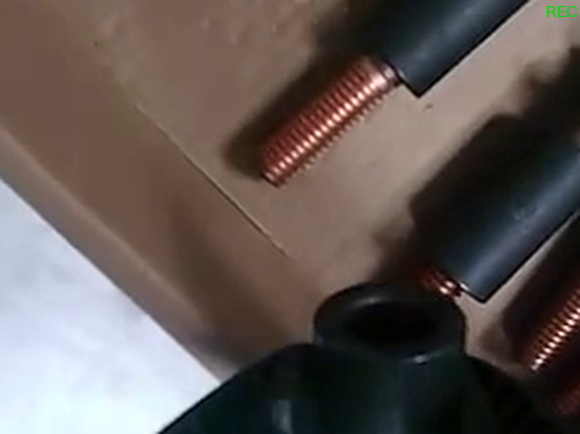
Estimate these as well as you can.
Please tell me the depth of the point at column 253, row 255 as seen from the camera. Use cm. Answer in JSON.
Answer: {"value_cm": 18.0}
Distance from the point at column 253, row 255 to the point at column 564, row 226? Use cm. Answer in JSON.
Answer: {"value_cm": 6.2}
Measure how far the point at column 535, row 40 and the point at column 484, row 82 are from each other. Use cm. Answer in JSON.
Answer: {"value_cm": 1.3}
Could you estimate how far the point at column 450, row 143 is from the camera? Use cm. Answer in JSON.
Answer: {"value_cm": 18.5}
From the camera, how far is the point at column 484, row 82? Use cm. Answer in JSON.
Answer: {"value_cm": 18.3}
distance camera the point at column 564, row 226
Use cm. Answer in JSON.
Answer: {"value_cm": 18.2}
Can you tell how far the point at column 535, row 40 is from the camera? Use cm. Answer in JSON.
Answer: {"value_cm": 18.1}
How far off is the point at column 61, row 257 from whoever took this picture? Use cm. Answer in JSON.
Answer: {"value_cm": 19.4}
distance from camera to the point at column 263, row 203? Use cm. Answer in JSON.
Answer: {"value_cm": 18.8}
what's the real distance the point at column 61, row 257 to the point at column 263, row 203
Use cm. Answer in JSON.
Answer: {"value_cm": 4.1}
